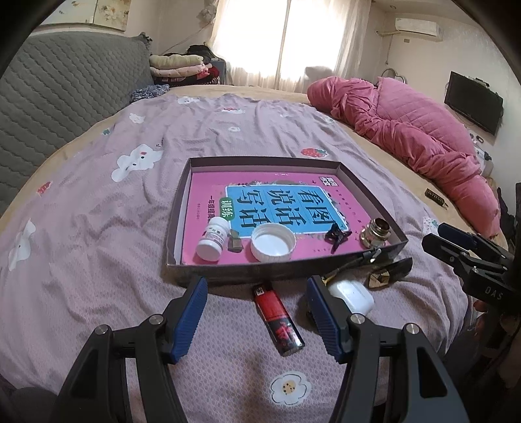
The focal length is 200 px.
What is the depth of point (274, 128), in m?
0.542
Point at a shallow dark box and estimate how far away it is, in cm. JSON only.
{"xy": [283, 268], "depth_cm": 18.8}
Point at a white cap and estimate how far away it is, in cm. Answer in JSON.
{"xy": [273, 241], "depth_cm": 22.3}
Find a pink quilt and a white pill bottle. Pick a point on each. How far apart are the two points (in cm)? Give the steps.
Pink quilt: at (411, 130), depth: about 56.5 cm
White pill bottle: at (212, 238), depth: about 19.6 cm
Gap in the image plane: about 78.3 cm
Depth gap = 56.5 - 19.6 = 36.9 cm
Distance = sqrt(gap in the image plane^2 + depth gap^2) = sqrt(78.3^2 + 36.9^2) = 86.6 cm
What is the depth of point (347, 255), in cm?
19.5
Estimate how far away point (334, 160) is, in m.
0.451
